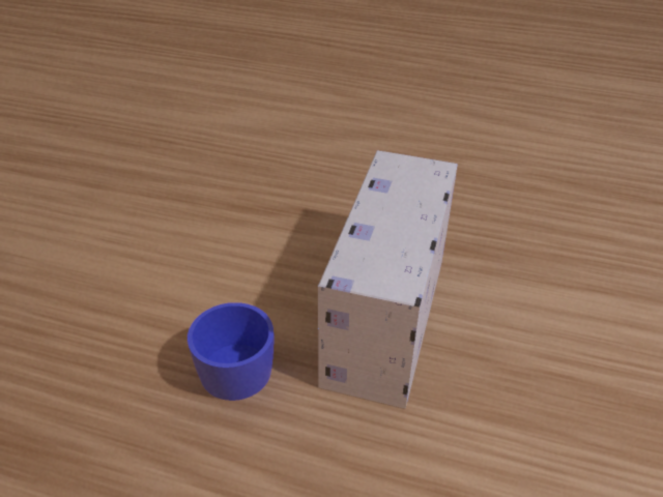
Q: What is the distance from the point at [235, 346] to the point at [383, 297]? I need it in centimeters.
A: Approx. 14 cm.
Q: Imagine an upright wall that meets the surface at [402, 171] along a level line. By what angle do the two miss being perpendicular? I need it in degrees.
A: Approx. 0°.
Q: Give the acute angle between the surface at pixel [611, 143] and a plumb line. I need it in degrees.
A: Approx. 90°.
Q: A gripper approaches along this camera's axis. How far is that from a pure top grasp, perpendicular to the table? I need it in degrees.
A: Approx. 49°.
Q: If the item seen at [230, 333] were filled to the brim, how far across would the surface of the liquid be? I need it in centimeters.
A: Approx. 5 cm.
